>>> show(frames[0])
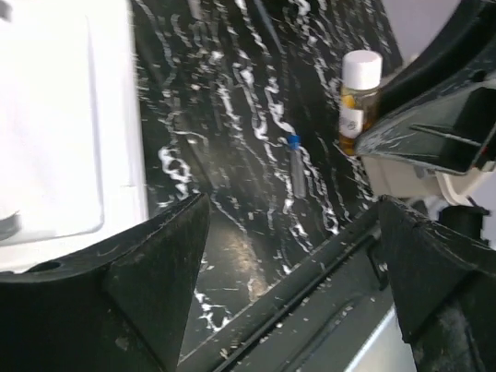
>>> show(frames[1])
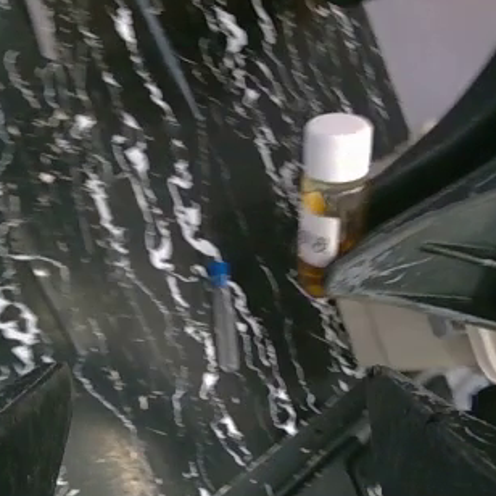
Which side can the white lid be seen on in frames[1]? right
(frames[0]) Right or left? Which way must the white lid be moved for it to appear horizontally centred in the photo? left
